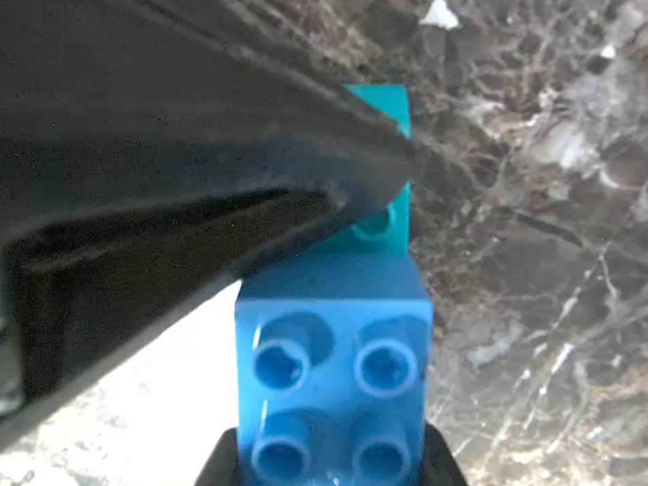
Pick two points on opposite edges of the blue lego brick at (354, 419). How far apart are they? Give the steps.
Actual span ≈ 3.0 cm
Edges: (240, 419), (423, 419)
Span in pixels = 423 - 240 = 183 px
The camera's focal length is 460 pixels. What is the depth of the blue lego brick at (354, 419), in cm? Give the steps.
Depth = focal length · actual span / span in pixels = 460 · 3.0 / 183 = 7.5 cm
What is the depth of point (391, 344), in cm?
7.1
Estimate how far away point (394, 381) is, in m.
0.07
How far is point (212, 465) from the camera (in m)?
0.08
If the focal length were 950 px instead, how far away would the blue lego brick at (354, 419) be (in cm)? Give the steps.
Depth = focal length · actual span / span in pixels = 950 · 3.0 / 183 = 15.6 cm
